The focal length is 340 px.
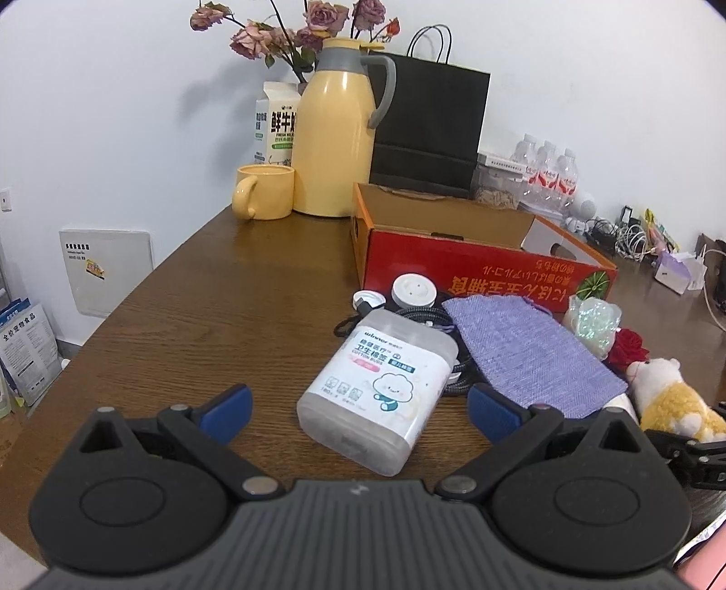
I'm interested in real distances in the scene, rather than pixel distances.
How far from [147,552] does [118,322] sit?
0.286 m

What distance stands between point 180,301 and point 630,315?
60.5cm

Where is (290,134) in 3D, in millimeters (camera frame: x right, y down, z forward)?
(-131, -316, 571)

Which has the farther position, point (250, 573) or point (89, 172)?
point (89, 172)

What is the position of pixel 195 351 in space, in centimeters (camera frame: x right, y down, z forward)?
(-12.7, 3.8, 23.9)

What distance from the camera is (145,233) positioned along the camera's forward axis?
32.45 inches

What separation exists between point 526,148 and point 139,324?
850 mm

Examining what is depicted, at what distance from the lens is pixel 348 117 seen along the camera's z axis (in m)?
0.477

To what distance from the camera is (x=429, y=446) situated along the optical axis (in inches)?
7.65

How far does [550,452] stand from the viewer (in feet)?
0.262

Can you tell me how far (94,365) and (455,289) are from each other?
340 millimetres

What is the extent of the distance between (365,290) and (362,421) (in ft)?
0.597

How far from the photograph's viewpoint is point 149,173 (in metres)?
0.744

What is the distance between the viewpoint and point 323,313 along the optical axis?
307mm

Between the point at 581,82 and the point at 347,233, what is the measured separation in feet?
2.562

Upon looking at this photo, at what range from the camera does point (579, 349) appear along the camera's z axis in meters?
0.228

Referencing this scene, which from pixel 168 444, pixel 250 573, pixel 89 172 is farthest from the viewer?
pixel 89 172

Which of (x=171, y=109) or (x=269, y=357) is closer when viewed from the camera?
(x=269, y=357)

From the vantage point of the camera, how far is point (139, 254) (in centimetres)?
85.5

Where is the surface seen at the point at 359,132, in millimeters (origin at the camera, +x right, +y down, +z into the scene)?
(-2, -275, 497)

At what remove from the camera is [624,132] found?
659 mm

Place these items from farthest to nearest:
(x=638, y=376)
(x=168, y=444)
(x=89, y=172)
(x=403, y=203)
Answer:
(x=89, y=172) > (x=403, y=203) > (x=638, y=376) > (x=168, y=444)

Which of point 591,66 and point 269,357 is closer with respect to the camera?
point 269,357
